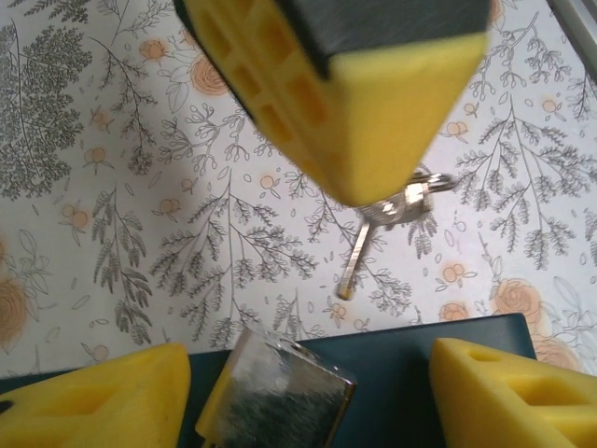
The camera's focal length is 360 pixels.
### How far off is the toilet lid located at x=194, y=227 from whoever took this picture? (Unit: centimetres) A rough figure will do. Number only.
not in this picture

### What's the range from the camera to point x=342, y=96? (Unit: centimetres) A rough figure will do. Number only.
6

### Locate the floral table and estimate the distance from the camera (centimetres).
x=112, y=187, 25 centimetres

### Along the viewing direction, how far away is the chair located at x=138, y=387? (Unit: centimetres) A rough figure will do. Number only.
can't see any chair

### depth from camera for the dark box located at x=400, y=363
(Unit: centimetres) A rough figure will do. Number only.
10

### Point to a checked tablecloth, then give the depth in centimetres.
checked tablecloth not visible

